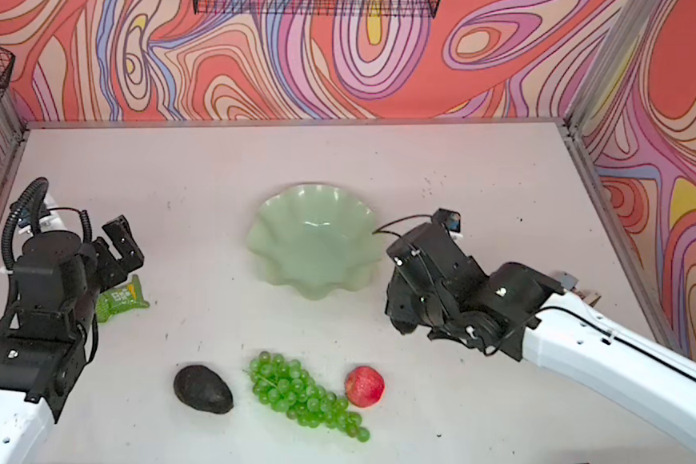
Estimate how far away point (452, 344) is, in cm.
92.6
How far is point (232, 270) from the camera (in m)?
1.01
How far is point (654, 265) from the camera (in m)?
1.04
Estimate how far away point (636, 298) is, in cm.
99.5
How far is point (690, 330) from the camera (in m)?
0.96
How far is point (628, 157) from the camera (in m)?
1.11
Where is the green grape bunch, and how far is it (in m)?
(282, 382), 0.827 m
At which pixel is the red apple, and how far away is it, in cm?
(364, 385), 83.4 cm
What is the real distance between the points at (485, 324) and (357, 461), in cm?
38.3
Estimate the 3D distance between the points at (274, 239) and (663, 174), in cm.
68.5
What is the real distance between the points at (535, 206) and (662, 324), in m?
0.28
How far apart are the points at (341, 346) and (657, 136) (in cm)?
66.6
